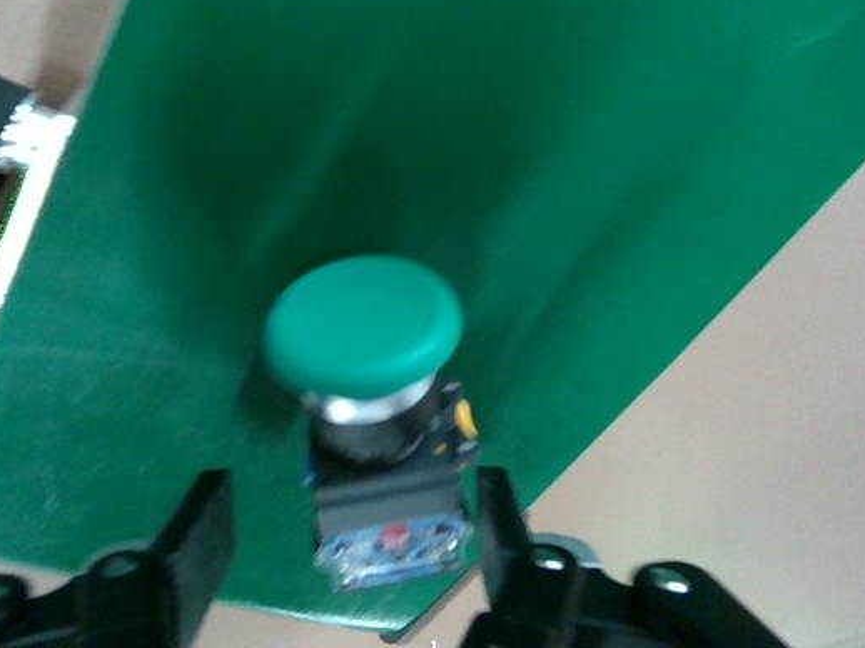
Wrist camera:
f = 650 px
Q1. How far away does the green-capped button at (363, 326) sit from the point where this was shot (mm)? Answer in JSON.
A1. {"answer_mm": 121}

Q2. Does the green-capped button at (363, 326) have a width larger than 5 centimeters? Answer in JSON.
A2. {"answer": false}

